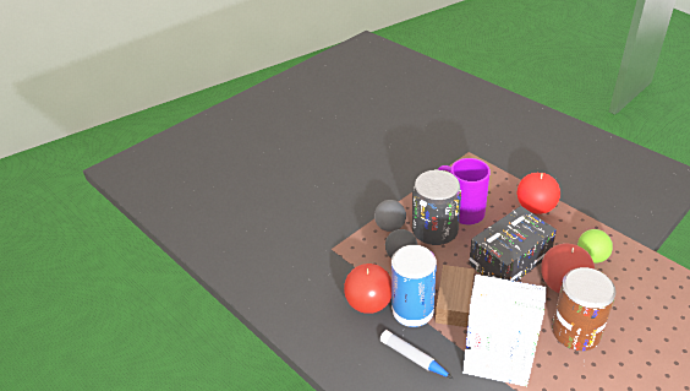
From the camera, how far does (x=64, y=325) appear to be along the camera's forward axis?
212.1 centimetres

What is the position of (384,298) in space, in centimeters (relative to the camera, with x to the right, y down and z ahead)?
(6.3, 15.9, 95.8)

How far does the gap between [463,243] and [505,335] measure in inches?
11.60

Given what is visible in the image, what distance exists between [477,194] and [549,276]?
0.196 m

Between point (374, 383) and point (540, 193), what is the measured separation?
453 millimetres

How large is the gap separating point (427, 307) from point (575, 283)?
221 millimetres

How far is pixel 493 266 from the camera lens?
996mm

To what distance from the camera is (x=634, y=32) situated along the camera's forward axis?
2.549m

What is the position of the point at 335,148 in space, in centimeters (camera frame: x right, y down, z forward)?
(-1.8, -10.0, 132.5)

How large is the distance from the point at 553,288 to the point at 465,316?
15.6 cm

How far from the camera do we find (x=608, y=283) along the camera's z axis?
86.6cm

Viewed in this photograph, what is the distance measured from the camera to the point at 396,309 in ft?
3.138

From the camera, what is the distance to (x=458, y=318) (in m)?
0.950

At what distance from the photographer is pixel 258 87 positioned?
5.021 ft

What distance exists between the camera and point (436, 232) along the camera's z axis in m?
1.066

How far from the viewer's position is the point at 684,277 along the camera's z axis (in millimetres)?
1002

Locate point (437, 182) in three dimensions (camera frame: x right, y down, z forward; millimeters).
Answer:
(160, -23, 1051)
